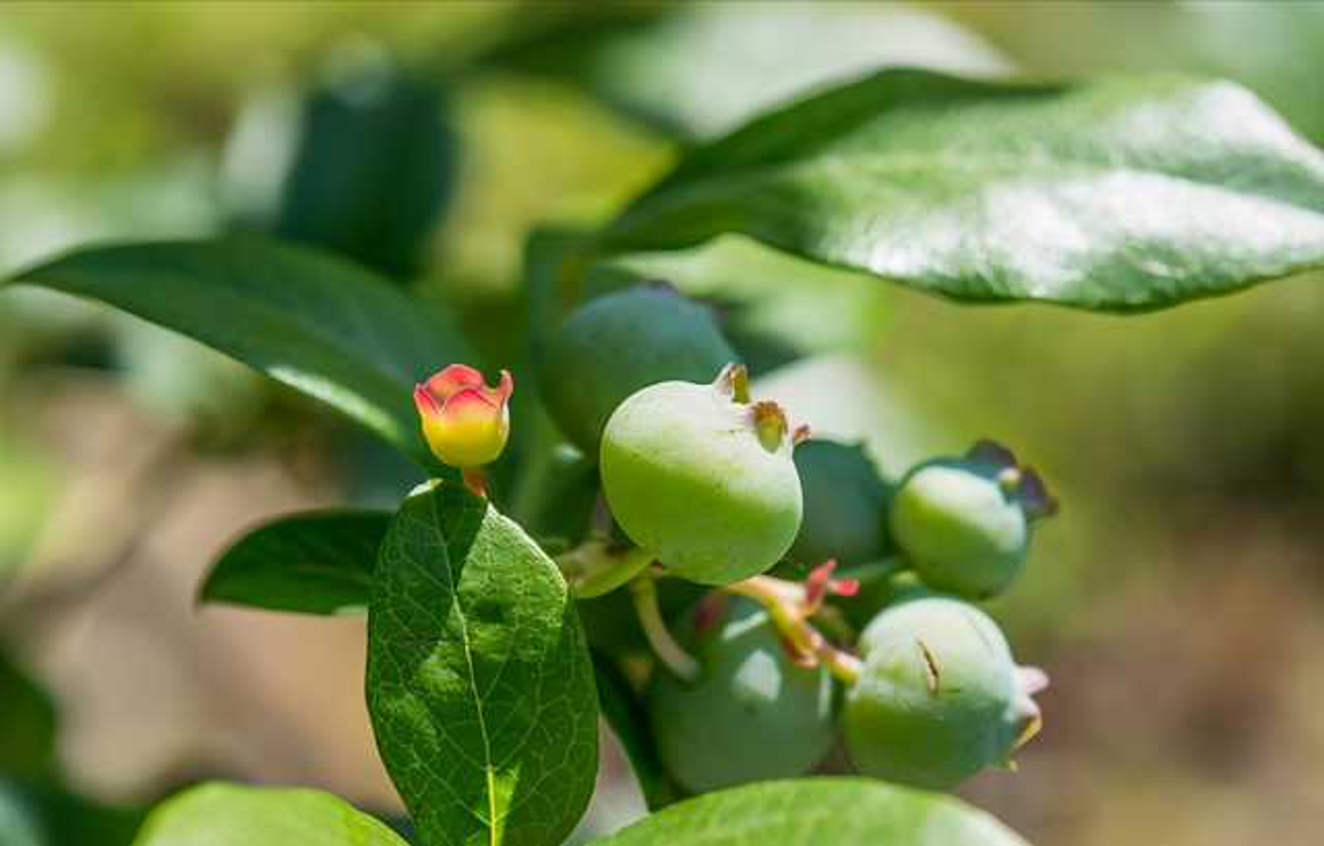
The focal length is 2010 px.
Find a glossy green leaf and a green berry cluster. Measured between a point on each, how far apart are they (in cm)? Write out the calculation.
Glossy green leaf: at (303, 563), depth: about 13.2 cm
Green berry cluster: at (811, 520), depth: about 13.0 cm
Gap in the image plane: about 3.4 cm
Depth gap = 13.2 - 13.0 = 0.2 cm
Straight-line distance = sqrt(gap in the image plane^2 + depth gap^2) = sqrt(3.4^2 + 0.2^2) = 3.4 cm
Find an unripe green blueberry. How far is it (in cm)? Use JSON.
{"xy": [702, 478], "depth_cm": 10.7}
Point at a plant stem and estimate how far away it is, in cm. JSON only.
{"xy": [660, 631], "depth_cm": 12.4}
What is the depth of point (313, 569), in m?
0.133
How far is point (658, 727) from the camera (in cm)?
12.8
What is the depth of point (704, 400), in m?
0.109
